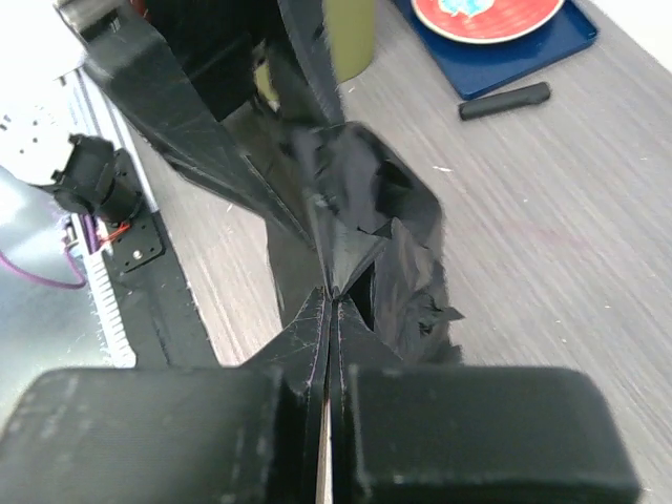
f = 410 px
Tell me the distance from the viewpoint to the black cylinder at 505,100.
Looking through the camera, the black cylinder at 505,100 is about 55.2 cm away.

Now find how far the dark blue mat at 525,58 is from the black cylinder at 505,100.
The distance from the black cylinder at 505,100 to the dark blue mat at 525,58 is 8.4 cm.

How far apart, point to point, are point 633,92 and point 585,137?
As the crow flies, point 633,92 to point 585,137 is 9.3 cm.

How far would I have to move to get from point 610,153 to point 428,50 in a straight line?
As the crow flies, point 610,153 to point 428,50 is 28.9 cm.

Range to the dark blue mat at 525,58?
The distance between the camera and the dark blue mat at 525,58 comes out to 57.7 cm.

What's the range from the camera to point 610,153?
The distance between the lens and point 610,153 is 51.9 cm.

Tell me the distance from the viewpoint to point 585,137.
The camera sees point 585,137 at a depth of 53.2 cm.

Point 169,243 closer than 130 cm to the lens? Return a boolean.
true

